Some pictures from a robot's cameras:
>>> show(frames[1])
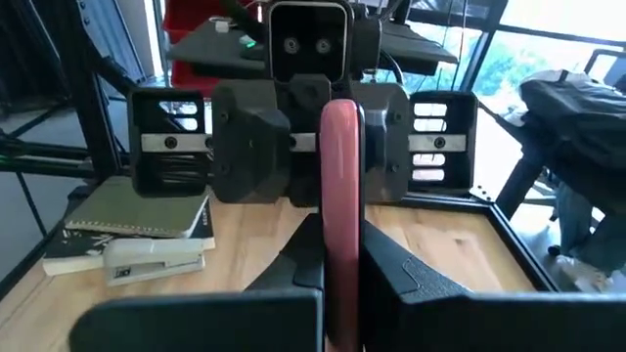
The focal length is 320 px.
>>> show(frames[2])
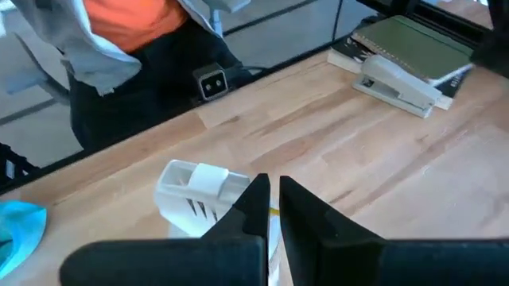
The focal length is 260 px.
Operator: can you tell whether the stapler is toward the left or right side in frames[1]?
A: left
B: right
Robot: A
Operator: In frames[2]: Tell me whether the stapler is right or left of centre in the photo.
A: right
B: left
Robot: A
